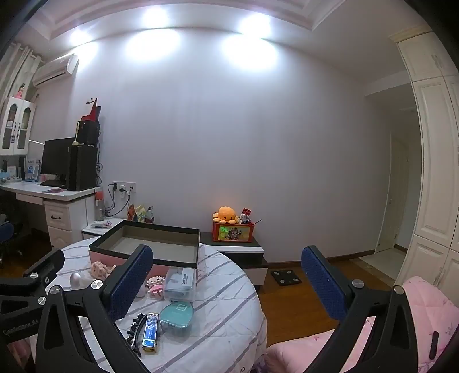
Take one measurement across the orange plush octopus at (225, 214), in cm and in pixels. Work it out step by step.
Real span ≈ 19.8 cm
Endpoints: (213, 214), (237, 215)
Apparent span = √((237 - 213)² + (215 - 214)²) = 24 px
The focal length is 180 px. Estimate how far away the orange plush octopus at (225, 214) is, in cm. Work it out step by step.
Distance = focal length · real span / apparent span = 180 · 19.8 / 24 = 148.5 cm
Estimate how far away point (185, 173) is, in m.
1.50
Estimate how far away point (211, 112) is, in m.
1.45
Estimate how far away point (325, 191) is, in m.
1.75
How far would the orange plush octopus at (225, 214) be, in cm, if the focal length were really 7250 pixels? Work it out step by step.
Distance = focal length · real span / apparent span = 7250 · 19.8 / 24 = 5981.2 cm
